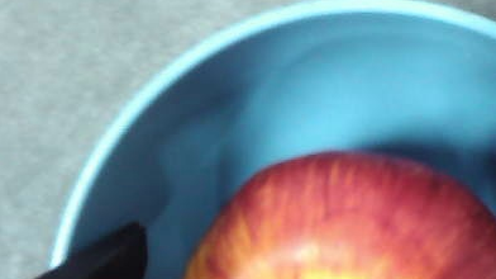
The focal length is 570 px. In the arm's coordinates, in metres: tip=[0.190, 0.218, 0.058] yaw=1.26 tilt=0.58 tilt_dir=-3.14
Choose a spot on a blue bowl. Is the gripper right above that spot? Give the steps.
Blue bowl: pixel (334, 72)
Spot straight below the gripper: (336, 239)
Gap right in the image ≈ -0.002 m
Gap up in the image ≈ 0.038 m
Image right, in the arm's axes = (cos(yaw), sin(yaw)) = (cos(1.26), sin(1.26)) = (0.306, 0.952)
Image up, in the arm's axes = (-sin(yaw), cos(yaw)) = (-0.952, 0.306)
Move = gap right × image right + gap up × image up = -0.002 × (0.306, 0.952) + 0.038 × (-0.952, 0.306) = (-0.037, 0.010) m
Target = tip + move = (0.190, 0.218) + (-0.037, 0.010) = (0.153, 0.228) m
Length of the move = √((-0.037)² + 0.010²) = 0.038 m
Lined up (within 0.02 m)? 0.038 ≥ 0.02, so no
